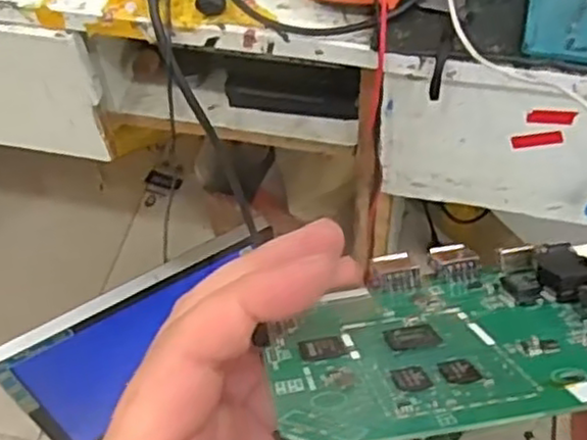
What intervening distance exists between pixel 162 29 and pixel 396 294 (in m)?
0.423

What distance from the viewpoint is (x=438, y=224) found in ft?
4.490

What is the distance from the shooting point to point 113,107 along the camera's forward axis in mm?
743

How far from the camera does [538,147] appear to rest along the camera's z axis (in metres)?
0.613

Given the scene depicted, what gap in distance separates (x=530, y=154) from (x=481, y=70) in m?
0.109

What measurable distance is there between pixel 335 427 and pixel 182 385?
0.176 feet

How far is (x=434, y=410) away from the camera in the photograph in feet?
0.502

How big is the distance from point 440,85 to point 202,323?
431 millimetres

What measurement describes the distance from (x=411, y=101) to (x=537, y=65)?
104mm

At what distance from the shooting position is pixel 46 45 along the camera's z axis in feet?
2.085

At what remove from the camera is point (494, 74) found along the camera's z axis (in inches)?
21.83

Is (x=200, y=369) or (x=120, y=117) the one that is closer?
(x=200, y=369)

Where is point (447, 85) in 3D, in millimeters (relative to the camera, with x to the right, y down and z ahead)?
(120, -104, 571)

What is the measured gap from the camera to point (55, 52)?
2.103 feet

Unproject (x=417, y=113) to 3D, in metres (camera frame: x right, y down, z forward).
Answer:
(0.103, -0.088, 0.612)

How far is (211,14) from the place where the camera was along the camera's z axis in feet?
1.930

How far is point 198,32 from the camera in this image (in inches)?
23.10

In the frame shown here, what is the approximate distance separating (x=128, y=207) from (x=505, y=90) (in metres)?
1.052

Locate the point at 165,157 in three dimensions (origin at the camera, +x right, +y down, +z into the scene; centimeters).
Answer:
(-27.7, -13.3, 156.2)
